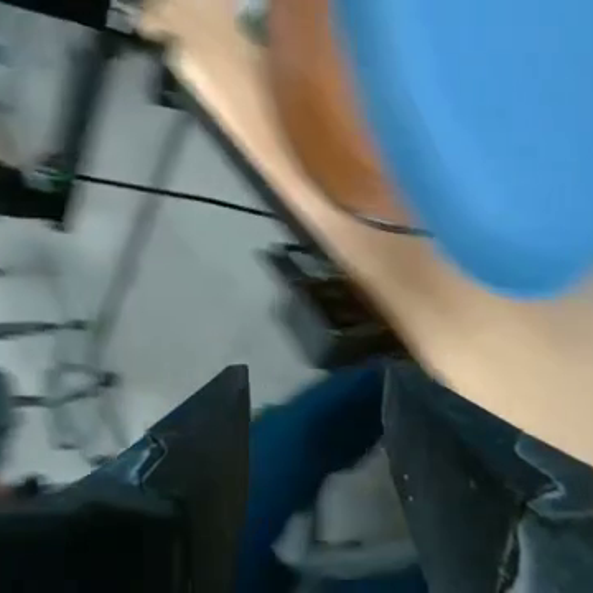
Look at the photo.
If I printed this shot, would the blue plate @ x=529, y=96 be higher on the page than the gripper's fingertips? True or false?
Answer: True.
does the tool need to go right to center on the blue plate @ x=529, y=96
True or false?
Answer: True
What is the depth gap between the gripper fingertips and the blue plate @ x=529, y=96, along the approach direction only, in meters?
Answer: The blue plate @ x=529, y=96: 0.115 m.
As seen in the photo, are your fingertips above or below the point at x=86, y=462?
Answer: The fingertips appear above the point at x=86, y=462 in the photo.
